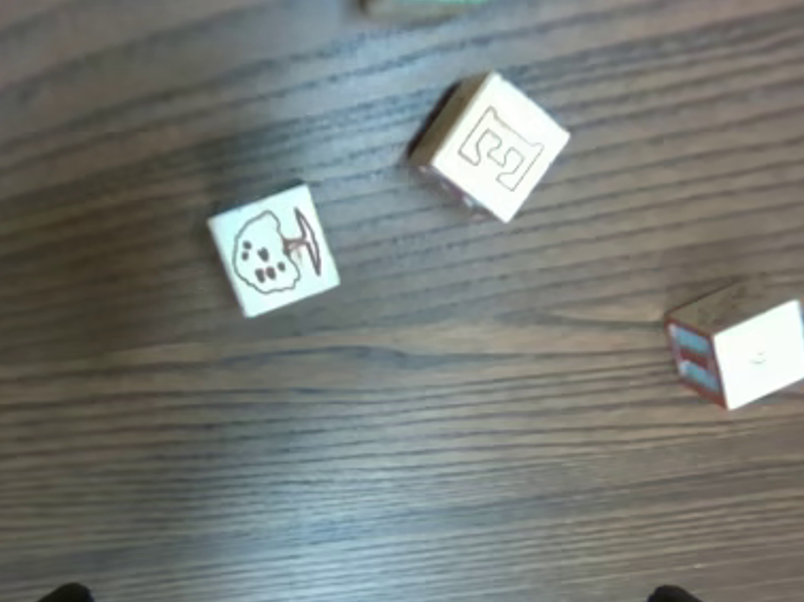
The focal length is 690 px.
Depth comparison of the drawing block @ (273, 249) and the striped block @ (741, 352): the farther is the striped block.
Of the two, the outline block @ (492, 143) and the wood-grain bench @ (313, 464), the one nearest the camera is the outline block.
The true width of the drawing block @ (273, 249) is 29 mm.
